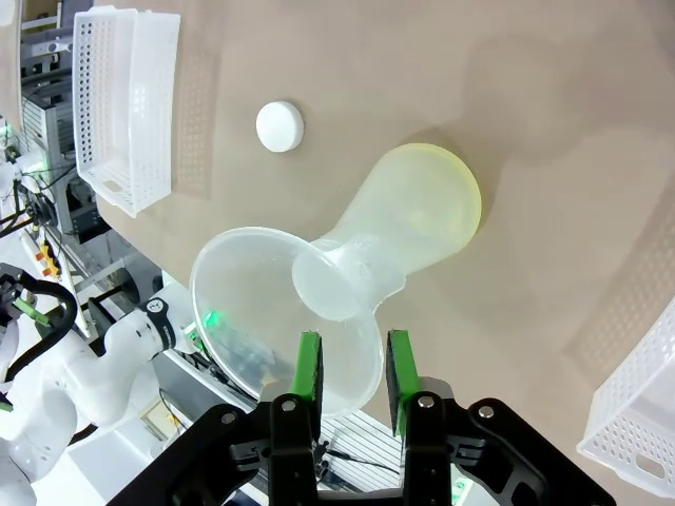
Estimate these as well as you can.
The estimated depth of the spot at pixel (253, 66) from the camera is 37.2 centimetres.
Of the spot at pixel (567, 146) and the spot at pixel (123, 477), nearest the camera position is the spot at pixel (567, 146).
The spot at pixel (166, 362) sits 103.7 centimetres from the camera.
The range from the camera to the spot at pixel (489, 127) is 28.0 centimetres.
